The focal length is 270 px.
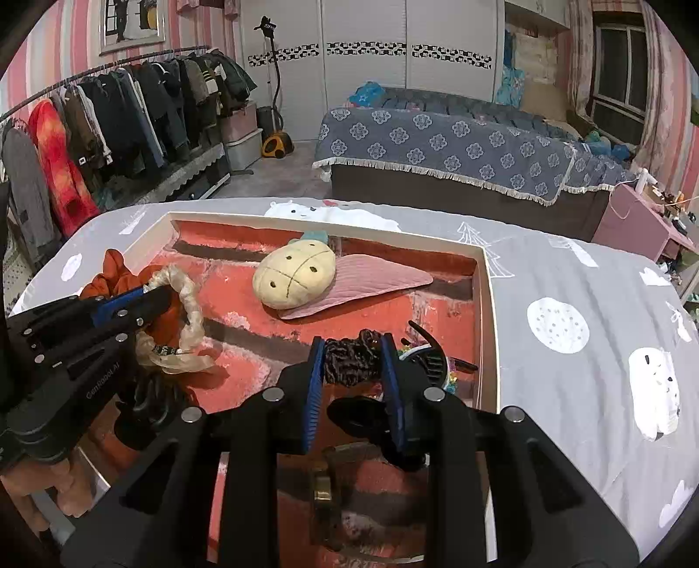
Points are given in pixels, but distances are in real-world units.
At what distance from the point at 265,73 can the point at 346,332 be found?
11.287 feet

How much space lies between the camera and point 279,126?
266.4 centimetres

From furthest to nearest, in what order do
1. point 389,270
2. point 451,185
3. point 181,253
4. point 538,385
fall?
point 451,185, point 181,253, point 389,270, point 538,385

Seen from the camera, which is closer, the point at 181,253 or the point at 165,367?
the point at 165,367

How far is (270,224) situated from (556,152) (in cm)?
138.4

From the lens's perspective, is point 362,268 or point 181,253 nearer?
point 362,268

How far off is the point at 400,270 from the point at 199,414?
16.3cm

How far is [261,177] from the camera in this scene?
2256 millimetres

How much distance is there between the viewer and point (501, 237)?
0.809 ft

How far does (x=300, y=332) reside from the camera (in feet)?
0.581

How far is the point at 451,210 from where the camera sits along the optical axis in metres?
1.235

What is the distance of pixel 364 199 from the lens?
4.208ft

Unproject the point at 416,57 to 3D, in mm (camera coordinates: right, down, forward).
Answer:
(720, -2373, 2109)

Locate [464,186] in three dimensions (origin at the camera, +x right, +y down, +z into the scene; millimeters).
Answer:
(547, -433, 1144)

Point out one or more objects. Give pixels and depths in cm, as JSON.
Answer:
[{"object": "pineapple plush clip", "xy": [295, 275], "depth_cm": 16.1}, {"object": "brown clip", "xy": [323, 485], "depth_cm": 7.8}, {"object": "dark braided scrunchie", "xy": [352, 358], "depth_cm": 11.5}]

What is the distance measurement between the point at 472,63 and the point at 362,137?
2323mm

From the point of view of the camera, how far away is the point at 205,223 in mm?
251

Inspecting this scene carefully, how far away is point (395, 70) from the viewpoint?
226.5 cm
